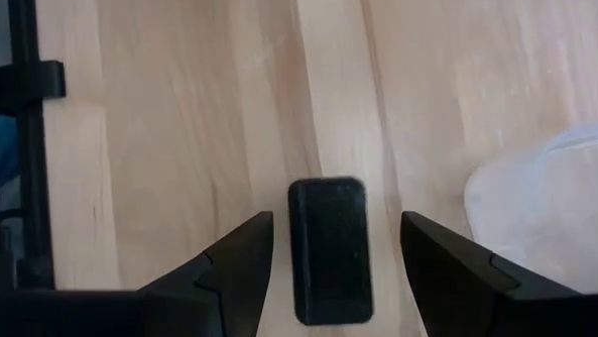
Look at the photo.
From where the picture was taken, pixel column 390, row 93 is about 21 cm away.
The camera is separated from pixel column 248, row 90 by 22 cm.
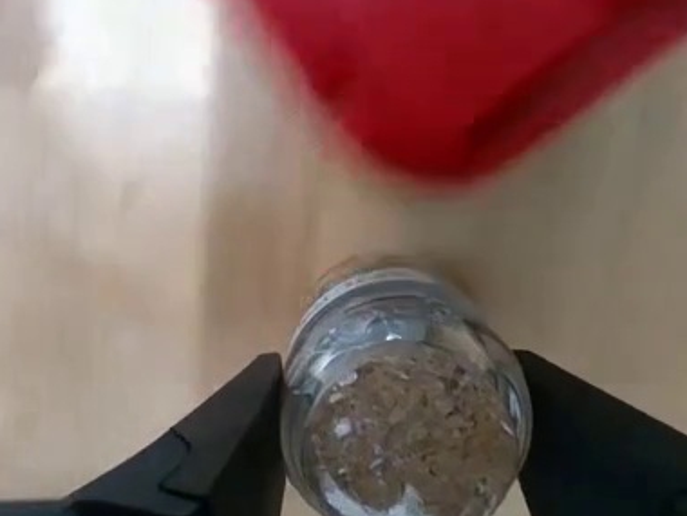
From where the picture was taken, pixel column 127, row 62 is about 12 cm away.
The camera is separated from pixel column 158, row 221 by 13 cm.
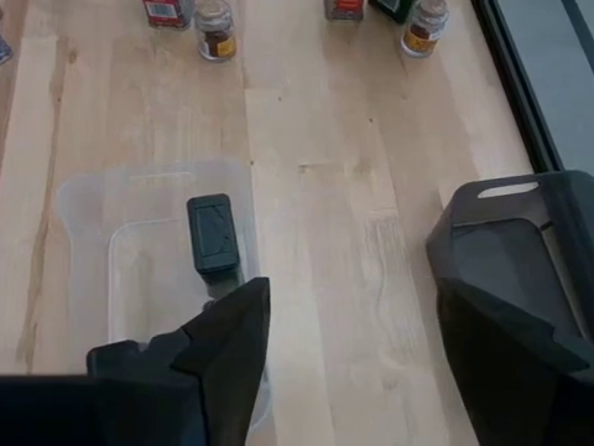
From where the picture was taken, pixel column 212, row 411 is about 6 cm away.
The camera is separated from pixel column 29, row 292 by 35 cm.
